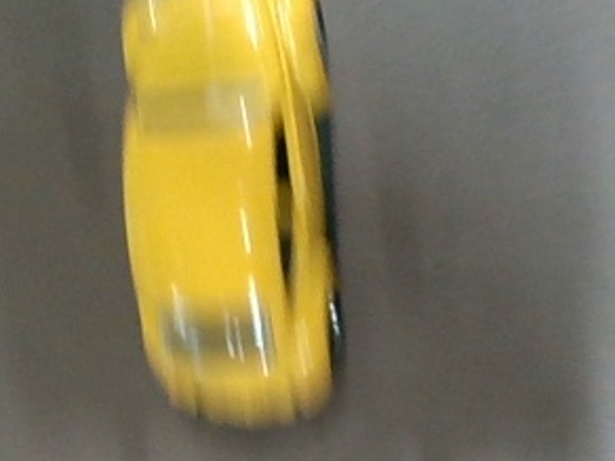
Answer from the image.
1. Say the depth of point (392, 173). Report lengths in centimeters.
19.6 centimeters from the camera.
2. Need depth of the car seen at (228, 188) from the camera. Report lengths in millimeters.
Approximately 167 millimeters.
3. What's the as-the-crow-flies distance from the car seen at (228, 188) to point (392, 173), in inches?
Around 1.9 inches, point to point.
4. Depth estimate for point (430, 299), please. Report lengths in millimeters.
I'd estimate 195 millimeters.
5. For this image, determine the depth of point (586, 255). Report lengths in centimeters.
It's 18.4 centimeters away.
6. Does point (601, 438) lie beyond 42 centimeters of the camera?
No
